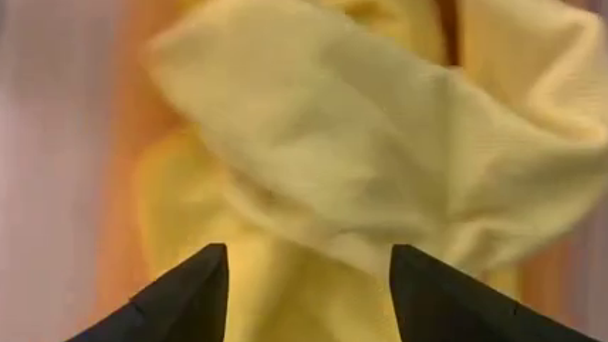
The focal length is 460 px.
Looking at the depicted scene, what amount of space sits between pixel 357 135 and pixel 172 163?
91 mm

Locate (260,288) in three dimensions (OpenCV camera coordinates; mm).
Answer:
(-17, 47, 179)

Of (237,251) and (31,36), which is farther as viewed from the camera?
(31,36)

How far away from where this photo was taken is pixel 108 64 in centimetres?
26.1

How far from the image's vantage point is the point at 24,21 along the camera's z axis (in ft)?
0.87

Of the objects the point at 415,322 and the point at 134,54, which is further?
the point at 134,54

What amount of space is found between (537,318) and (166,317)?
0.06 meters

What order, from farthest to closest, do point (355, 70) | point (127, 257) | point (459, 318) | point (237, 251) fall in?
point (127, 257) → point (237, 251) → point (355, 70) → point (459, 318)

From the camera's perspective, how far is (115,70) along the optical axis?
26.1 cm

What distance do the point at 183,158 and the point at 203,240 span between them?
39mm

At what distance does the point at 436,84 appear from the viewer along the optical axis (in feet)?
0.56

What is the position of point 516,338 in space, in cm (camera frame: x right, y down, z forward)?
(3.0, 2.3, 6.5)

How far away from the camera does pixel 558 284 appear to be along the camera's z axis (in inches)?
9.68

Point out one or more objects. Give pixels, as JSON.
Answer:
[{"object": "yellow towels", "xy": [385, 142]}]

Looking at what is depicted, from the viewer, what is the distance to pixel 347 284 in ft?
0.64

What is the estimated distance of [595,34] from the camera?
0.16m

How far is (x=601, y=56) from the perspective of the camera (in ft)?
0.53

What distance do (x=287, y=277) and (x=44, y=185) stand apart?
166 millimetres
